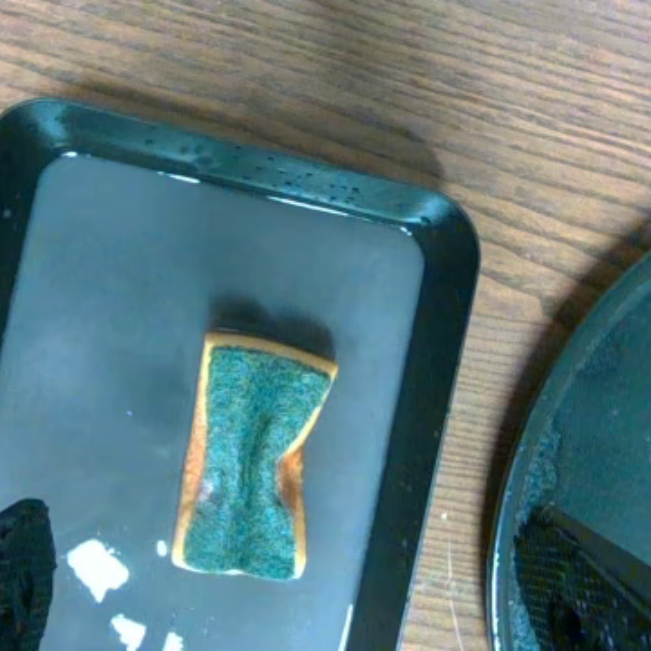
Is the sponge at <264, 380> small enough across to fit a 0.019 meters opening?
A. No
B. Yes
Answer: A
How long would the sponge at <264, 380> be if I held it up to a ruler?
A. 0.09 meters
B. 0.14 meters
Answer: A
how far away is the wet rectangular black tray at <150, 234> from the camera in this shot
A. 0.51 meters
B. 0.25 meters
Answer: B
